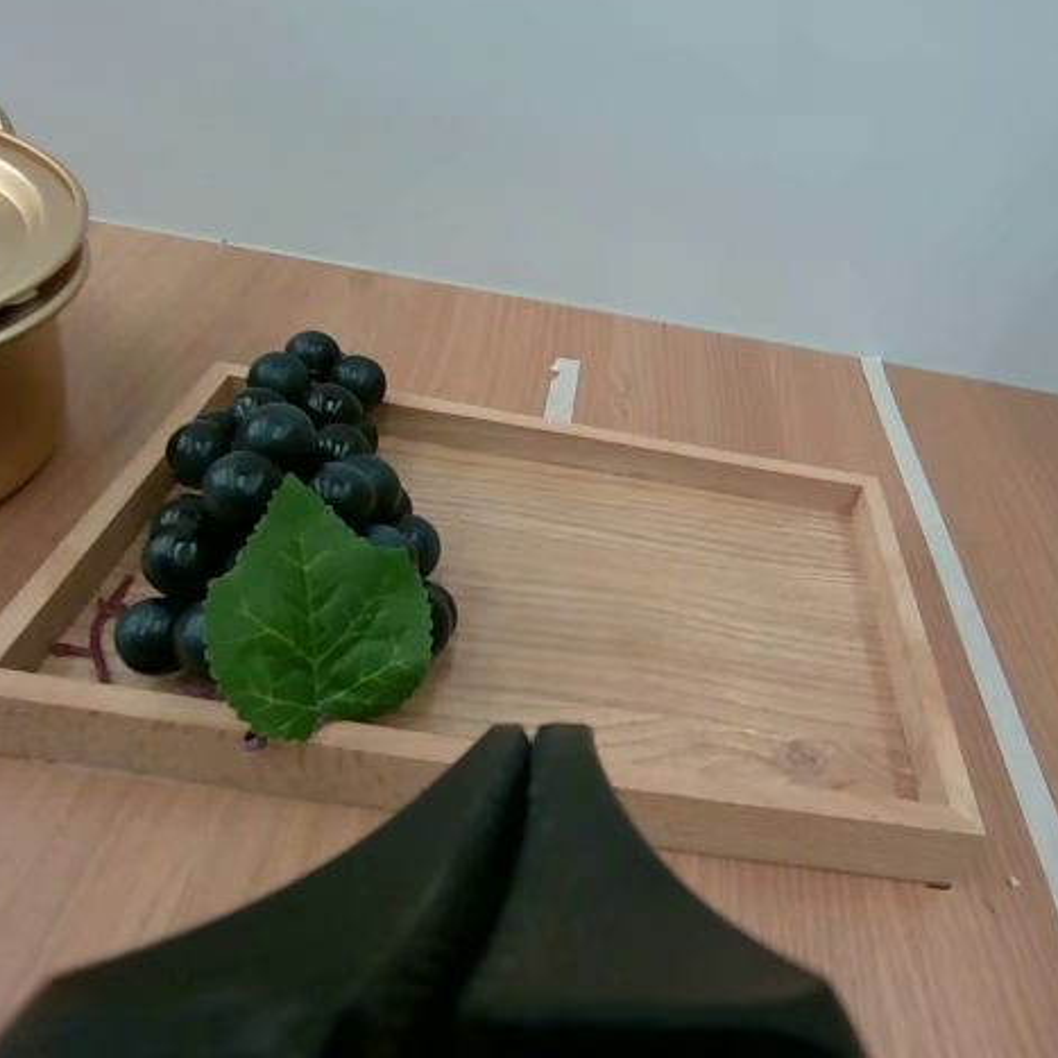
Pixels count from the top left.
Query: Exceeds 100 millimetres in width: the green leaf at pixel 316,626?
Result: Nope.
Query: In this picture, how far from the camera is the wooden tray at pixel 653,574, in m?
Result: 0.31 metres.
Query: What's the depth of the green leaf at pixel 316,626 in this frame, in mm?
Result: 213 millimetres.
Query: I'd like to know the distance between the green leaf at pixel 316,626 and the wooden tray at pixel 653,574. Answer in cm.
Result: 13 centimetres.
